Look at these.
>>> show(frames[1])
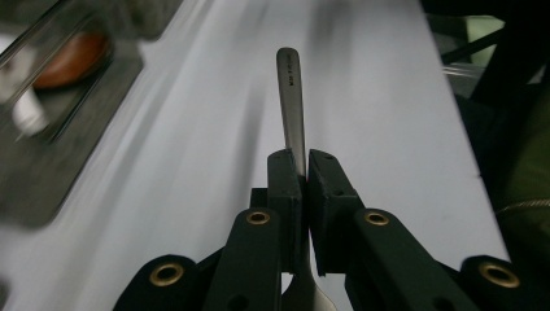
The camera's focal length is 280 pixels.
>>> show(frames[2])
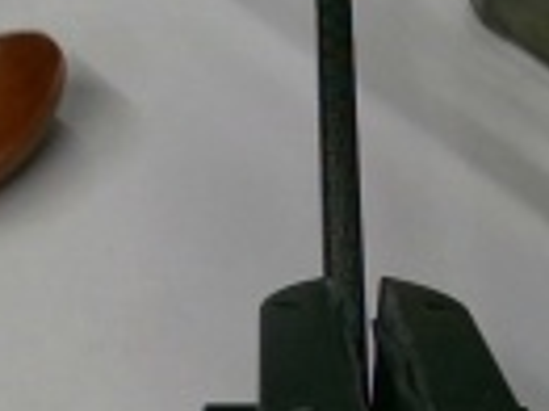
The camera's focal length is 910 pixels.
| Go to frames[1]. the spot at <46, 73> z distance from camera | 19.7 centimeters |
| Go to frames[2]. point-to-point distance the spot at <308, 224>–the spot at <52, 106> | 6.0 centimeters |
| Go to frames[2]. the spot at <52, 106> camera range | 19.6 centimeters |
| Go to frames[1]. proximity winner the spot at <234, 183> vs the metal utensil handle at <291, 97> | the metal utensil handle at <291, 97> |
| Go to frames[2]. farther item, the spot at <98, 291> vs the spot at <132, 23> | the spot at <132, 23> |
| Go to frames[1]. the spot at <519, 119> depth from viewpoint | 29.7 centimeters |
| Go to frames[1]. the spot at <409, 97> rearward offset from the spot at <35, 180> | 8.7 centimeters |
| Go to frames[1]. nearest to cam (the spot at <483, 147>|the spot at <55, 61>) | the spot at <55, 61> |
